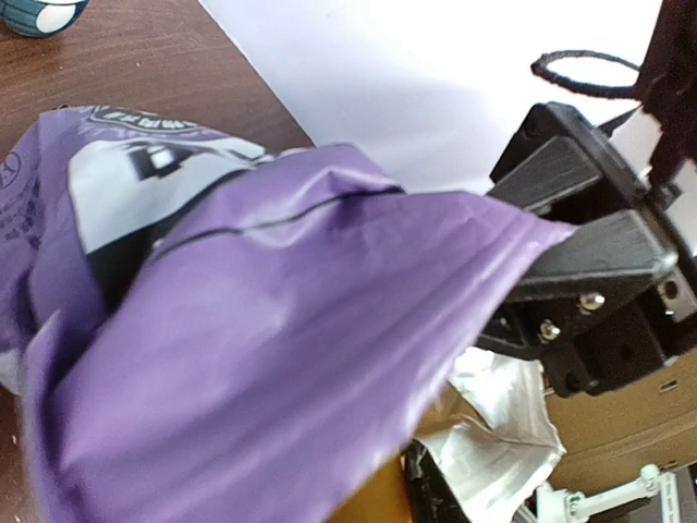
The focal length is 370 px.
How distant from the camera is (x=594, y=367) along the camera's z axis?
0.357ft

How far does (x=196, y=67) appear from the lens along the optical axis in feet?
1.41

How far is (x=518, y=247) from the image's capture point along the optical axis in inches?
2.56

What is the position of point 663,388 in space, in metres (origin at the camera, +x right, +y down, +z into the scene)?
(2.110, 0.801, 1.843)

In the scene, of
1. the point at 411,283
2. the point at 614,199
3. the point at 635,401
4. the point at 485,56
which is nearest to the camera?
the point at 411,283

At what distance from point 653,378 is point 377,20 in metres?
2.74

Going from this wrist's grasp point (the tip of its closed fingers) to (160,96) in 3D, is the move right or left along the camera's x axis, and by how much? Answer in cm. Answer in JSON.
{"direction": "left", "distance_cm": 23.5}

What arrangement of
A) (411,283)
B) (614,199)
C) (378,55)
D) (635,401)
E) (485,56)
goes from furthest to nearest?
(635,401), (378,55), (485,56), (614,199), (411,283)

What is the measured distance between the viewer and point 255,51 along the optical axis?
1.948 feet

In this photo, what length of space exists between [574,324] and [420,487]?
0.07 m

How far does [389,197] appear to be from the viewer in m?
0.07

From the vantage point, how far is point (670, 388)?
1807mm

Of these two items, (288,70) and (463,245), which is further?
(288,70)

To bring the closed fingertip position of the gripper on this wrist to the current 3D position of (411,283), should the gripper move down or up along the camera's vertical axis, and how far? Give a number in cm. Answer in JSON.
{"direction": "up", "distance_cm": 5.1}

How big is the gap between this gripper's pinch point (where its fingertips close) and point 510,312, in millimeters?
67

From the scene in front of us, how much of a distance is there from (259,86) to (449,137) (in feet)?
1.11

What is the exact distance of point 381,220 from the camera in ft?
0.22

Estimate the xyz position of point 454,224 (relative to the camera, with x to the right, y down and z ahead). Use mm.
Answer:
(18, -9, 66)

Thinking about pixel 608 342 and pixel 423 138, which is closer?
pixel 608 342

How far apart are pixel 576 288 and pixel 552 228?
1.6cm

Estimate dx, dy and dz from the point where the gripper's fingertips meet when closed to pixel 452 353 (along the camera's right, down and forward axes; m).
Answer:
(0.013, -0.041, -0.040)

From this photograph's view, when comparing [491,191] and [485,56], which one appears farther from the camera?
[485,56]

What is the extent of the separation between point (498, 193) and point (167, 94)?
43.1cm

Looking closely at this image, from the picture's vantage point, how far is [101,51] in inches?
11.74

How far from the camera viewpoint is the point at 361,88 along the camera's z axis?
1.958 ft

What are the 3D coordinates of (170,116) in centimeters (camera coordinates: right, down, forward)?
(-21.6, -18.0, 35.9)

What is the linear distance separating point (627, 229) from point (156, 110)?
0.43m
